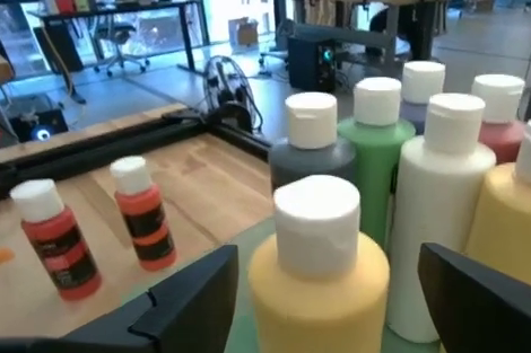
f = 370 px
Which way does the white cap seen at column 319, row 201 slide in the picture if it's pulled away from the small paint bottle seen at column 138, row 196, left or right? right
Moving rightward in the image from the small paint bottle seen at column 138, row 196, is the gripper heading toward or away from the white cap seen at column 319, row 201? toward
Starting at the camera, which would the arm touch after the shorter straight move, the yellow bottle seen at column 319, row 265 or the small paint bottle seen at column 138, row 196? the yellow bottle
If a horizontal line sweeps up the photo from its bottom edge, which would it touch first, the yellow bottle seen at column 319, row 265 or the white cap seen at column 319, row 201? the yellow bottle
